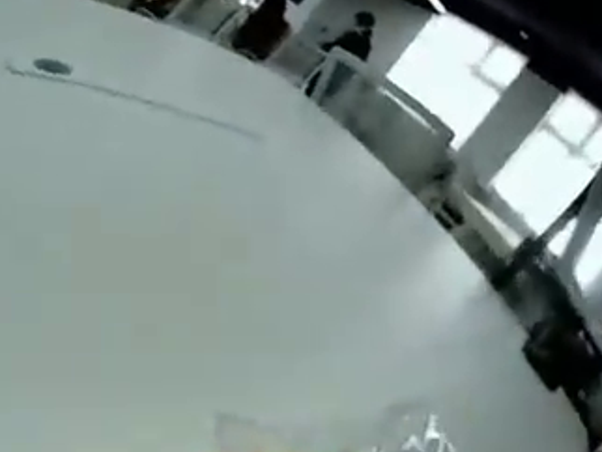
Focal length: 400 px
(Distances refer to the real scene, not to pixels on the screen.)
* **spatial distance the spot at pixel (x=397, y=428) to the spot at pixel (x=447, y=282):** 304 mm.
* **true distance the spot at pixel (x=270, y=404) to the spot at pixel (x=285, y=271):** 105 mm.
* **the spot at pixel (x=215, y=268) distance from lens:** 213 mm.
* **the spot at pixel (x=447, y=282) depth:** 474 mm.
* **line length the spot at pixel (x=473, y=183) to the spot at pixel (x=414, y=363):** 3768 mm.
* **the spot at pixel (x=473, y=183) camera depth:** 3626 mm.
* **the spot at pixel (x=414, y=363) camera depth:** 269 mm.
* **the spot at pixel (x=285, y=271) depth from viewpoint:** 254 mm.
